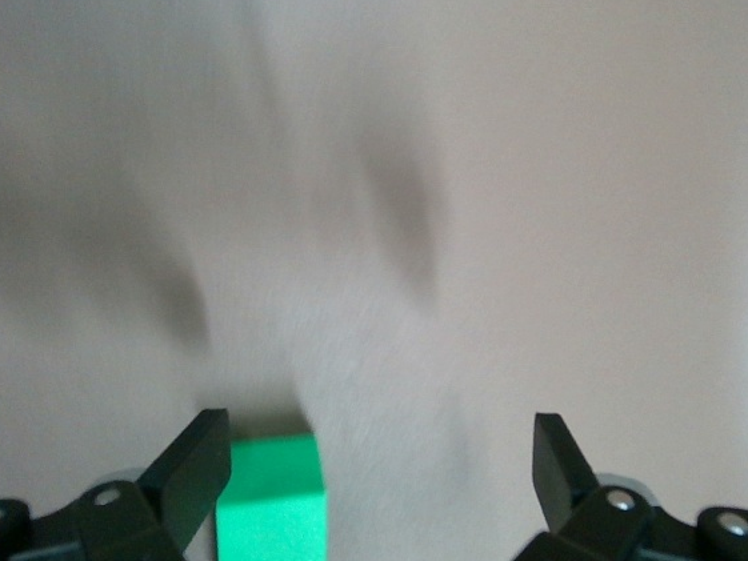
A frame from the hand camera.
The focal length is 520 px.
Report fingertip-to-green cube near <272, 501> range. In cm, please. Leave out the unit. 4.2
